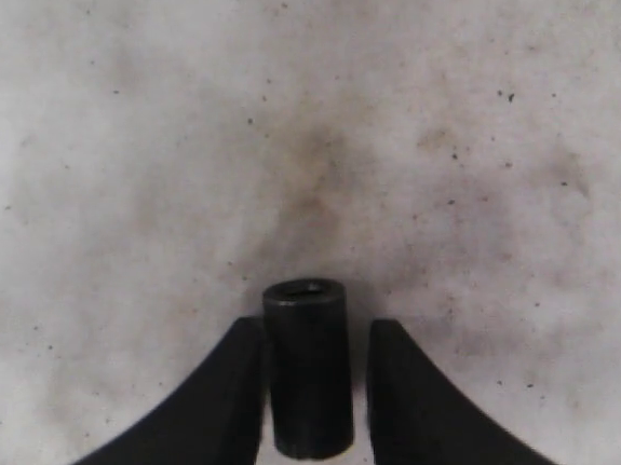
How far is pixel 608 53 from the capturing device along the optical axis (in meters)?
0.117

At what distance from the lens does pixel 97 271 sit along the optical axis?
0.394 ft

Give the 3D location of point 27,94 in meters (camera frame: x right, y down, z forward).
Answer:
(-0.060, -0.029, 0.113)

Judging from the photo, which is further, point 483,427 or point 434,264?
point 434,264

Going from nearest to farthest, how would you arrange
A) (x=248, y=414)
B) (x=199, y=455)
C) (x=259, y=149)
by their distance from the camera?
(x=199, y=455) < (x=248, y=414) < (x=259, y=149)

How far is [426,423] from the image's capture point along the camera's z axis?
3.03 inches

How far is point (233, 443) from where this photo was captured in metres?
0.081

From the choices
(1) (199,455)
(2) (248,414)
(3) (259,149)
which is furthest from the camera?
(3) (259,149)

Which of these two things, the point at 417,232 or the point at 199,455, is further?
the point at 417,232

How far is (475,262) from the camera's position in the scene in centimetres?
12.4

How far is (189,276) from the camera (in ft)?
0.398

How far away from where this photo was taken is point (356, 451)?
130 mm

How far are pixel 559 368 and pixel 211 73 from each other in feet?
0.345

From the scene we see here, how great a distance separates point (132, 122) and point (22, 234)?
0.035 metres

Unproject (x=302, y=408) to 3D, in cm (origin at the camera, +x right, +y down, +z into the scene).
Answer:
(-0.2, 3.6, 11.1)

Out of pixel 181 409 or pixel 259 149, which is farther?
pixel 259 149

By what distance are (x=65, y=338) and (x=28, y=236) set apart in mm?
24

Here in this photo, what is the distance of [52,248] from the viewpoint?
0.390 feet

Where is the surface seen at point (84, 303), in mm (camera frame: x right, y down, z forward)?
(-51, 16, 121)

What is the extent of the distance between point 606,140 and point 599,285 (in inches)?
1.31

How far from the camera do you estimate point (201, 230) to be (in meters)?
0.119

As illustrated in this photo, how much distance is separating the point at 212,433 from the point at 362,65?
3.13 inches

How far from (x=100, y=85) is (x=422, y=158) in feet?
0.235
